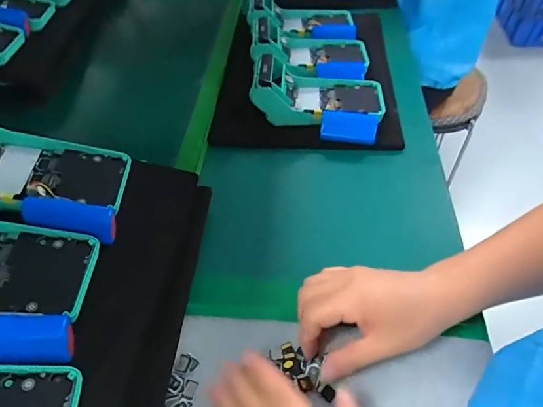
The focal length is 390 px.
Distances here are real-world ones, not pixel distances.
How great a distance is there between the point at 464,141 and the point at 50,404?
109.4 cm

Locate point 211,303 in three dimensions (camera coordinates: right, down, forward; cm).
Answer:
(-5.7, 9.5, 36.9)

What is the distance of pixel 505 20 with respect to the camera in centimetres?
204.7

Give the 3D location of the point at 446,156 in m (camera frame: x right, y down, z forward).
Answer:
(0.496, -0.134, 1.113)

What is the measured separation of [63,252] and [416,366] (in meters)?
0.295

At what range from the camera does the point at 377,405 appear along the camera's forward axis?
300 millimetres

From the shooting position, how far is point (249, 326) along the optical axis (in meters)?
0.349

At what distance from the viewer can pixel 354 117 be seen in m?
0.475

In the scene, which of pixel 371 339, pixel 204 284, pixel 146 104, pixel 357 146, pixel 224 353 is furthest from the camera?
pixel 146 104

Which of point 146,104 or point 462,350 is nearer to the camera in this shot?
point 462,350

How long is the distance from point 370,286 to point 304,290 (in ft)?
0.188

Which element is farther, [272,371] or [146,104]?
[146,104]

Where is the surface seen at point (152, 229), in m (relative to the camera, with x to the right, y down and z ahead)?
(-0.116, 0.025, 0.384)

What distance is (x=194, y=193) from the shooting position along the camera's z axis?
1.362 feet

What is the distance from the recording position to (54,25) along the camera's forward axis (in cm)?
63.4

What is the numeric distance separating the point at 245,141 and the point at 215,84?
113mm

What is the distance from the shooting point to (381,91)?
1.704ft

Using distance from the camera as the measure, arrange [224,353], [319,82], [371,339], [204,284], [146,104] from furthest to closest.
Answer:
[146,104] → [319,82] → [204,284] → [224,353] → [371,339]

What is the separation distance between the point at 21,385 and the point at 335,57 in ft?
1.838

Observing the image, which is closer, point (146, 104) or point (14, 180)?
point (14, 180)

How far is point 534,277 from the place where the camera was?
12.76 inches

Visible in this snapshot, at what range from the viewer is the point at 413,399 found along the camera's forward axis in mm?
304

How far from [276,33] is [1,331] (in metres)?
0.501
